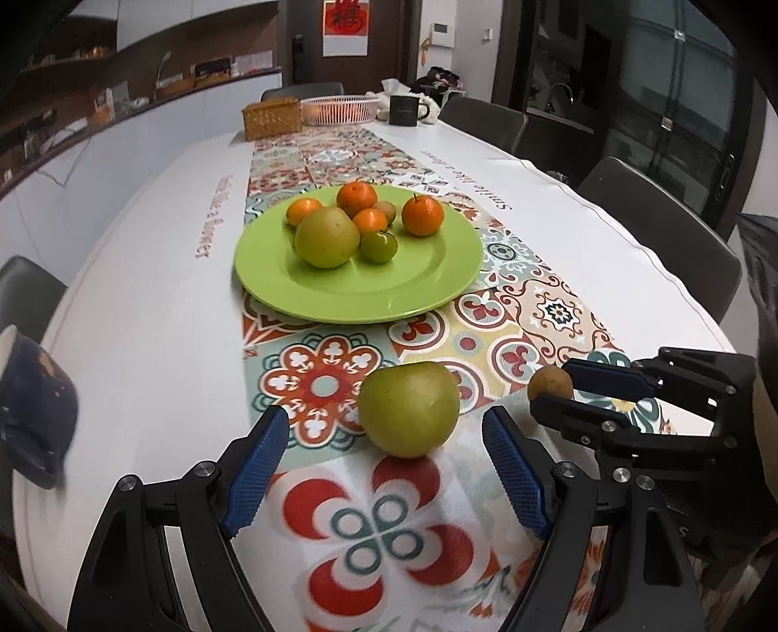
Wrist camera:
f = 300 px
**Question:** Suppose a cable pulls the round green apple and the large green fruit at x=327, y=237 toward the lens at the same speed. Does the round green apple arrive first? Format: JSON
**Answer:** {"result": "yes"}

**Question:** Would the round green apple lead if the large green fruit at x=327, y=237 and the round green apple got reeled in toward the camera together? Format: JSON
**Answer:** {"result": "yes"}

